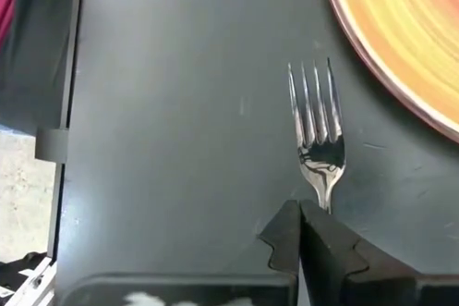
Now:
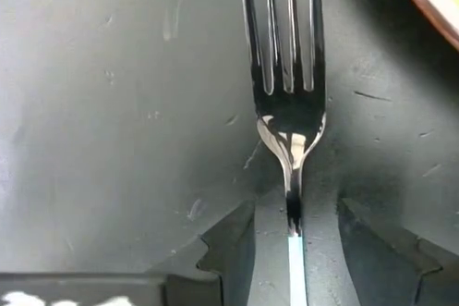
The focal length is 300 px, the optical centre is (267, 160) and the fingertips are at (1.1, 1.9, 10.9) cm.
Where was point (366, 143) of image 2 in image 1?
[375, 177]
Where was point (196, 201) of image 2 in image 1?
[259, 219]
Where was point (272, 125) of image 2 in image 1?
[311, 164]
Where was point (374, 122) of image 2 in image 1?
[379, 162]
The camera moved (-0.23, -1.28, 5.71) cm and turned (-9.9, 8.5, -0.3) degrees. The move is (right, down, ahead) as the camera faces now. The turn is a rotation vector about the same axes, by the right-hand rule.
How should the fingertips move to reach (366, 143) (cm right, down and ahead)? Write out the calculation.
Same point in image 1: (375, 177)
Lens distortion: small
Corrected for the turn = (375, 177) rotated by (9.9, -8.5, 0.3) degrees = (327, 126)
Disparity in x = 327 − 366 = -39 px
Pixels from centre = 327 − 267 = 60 px
Depth = (focal length × move right − pixels from centre × move ahead) ÷ disparity = (300 × (-0.23) − 60 × 5.71) ÷ (-39) = (-69 − 342.6) ÷ (-39) = -411.6 ÷ (-39) = 10.6 cm
Right of the camera = (x − centre x) × depth ÷ focal length = (366 − 267) × 10.6 ÷ 300 = 3.5 cm
Down from the camera = (y − centre y) × depth ÷ focal length = (143 − 160) × 10.6 ÷ 300 = -0.6 cm
From the fingertips = (right, down, depth) − fingertips = (3.5, -0.6, 10.6) − (1.1, 1.9, 10.9) = (2.4, -2.5, -0.3) cm
Between the fingers? no
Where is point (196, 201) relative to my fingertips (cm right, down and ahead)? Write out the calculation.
Same point in image 1: (259, 219)
Lens distortion: small
Corrected for the turn = (259, 219) rotated by (9.9, -8.5, 0.3) degrees = (214, 167)
Disparity in y = 167 − 201 = -34 px
Pixels from centre = 167 − 160 = 7 px
Depth = (focal length × move down − pixels from centre × move ahead) ÷ disparity = (300 × (-1.28) − 7 × 5.71) ÷ (-34) = (-384 − 39.97) ÷ (-34) = -423.97 ÷ (-34) = 12.5 cm
Right of the camera = (x − centre x) × depth ÷ focal length = (196 − 267) × 12.5 ÷ 300 = -3.0 cm
Down from the camera = (y − centre y) × depth ÷ focal length = (201 − 160) × 12.5 ÷ 300 = 1.7 cm
From the fingertips = (right, down, depth) − fingertips = (-3.0, 1.7, 12.5) − (1.1, 1.9, 10.9) = (-4.1, -0.2, 1.6) cm
Between the fingers? no
